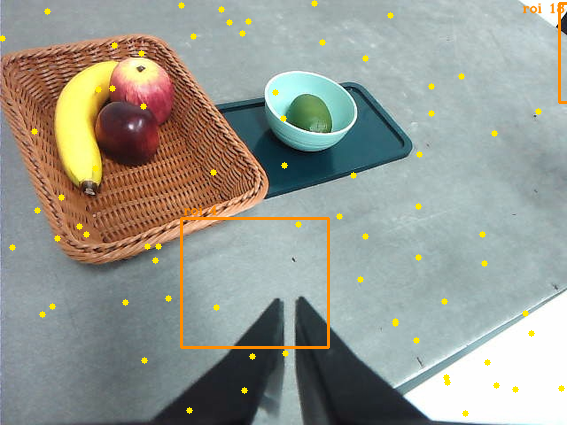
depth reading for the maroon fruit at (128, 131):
16.0in.
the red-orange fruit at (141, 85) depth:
17.0in.
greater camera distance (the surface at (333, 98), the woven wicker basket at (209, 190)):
The surface at (333, 98).
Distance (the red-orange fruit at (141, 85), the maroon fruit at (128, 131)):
2.3in.
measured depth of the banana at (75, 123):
16.1in.
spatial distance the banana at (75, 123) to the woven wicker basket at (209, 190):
5.9in.
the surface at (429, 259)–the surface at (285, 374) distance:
8.6in.
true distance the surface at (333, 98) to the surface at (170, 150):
8.9in.
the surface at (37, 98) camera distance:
17.9in.
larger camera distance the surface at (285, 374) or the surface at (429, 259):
The surface at (429, 259).
